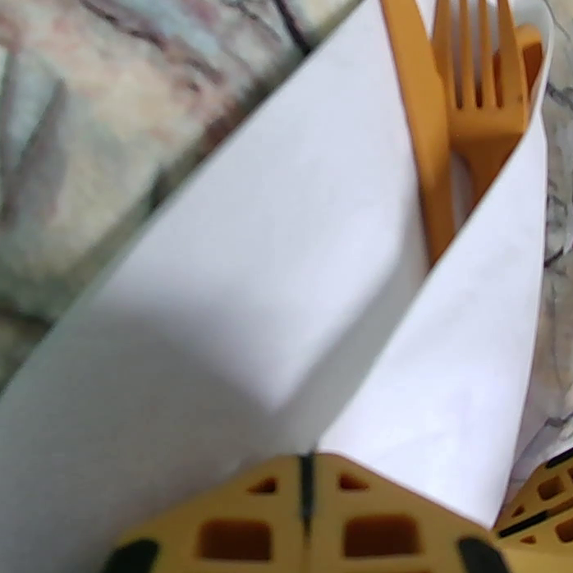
shift to point the gripper at the fork located at (490, 112) (mm; positive means left and up) ... (-48, 48)
gripper move toward the napkin located at (275, 314) (mm; positive means left and up and forward) ... (-1, 28, 8)
Camera frame vertical offset sign from the gripper's centerline for the knife located at (410, 44) ... up
lateral correction for the knife located at (410, 44) ... right
